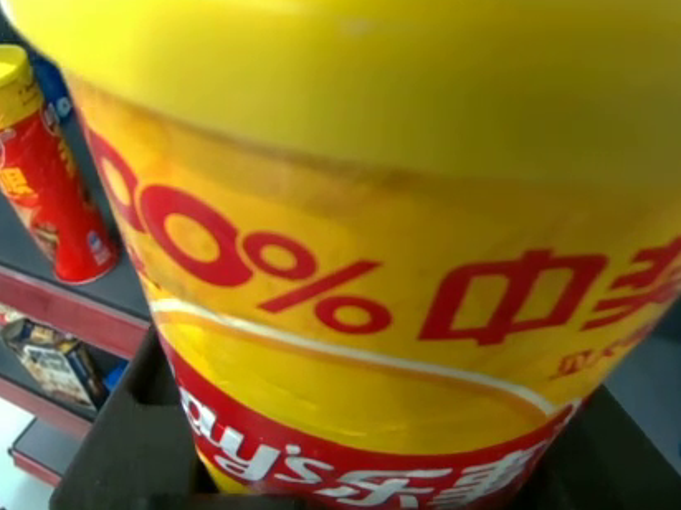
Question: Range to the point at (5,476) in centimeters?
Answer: 140.8 centimetres.

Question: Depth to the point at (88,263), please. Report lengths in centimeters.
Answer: 49.6 centimetres.

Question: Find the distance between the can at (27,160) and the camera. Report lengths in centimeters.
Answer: 40.6 centimetres.

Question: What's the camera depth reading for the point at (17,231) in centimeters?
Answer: 57.6 centimetres.

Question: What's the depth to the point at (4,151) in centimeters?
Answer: 39.4 centimetres.

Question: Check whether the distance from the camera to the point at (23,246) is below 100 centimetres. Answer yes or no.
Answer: Yes.

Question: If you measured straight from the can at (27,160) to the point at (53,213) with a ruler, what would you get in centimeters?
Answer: 5.6 centimetres.

